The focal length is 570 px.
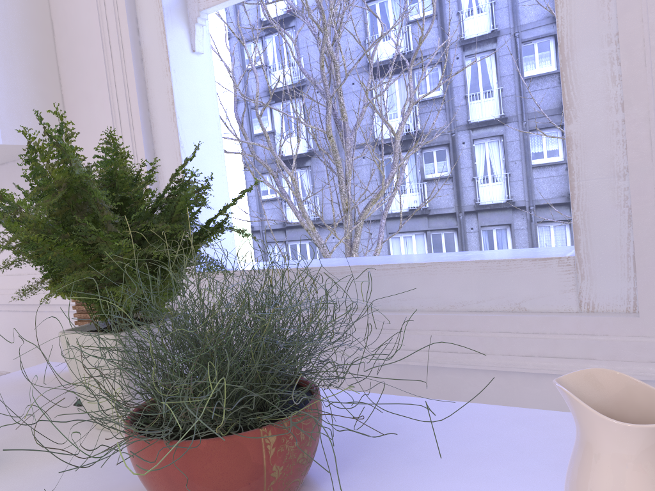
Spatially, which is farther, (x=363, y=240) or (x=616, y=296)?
(x=363, y=240)

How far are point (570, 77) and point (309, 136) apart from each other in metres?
4.36

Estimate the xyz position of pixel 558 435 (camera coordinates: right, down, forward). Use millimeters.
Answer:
(304, 250, 749)

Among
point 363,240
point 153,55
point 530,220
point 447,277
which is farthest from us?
point 363,240

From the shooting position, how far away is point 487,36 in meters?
4.34

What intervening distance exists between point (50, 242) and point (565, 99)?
920 millimetres

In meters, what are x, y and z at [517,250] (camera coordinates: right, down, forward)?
(0.43, 0.01, 1.29)

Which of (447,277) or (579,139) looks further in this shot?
(447,277)

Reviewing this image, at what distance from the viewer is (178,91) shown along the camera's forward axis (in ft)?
5.32

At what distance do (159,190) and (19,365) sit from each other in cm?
103

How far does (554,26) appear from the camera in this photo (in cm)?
408

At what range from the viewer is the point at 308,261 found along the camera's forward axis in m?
1.57

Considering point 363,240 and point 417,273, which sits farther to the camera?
point 363,240

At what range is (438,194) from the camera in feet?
15.4

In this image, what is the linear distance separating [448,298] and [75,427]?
77 cm

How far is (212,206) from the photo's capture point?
1712 millimetres

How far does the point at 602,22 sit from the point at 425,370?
76cm

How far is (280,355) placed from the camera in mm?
650

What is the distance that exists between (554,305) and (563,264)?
3.3 inches

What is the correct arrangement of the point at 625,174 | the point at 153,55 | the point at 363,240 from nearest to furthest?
1. the point at 625,174
2. the point at 153,55
3. the point at 363,240

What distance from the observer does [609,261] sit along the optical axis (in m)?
1.05

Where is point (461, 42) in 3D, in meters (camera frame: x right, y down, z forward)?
(1.05, -1.59, 4.45)

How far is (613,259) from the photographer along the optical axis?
1.05 meters
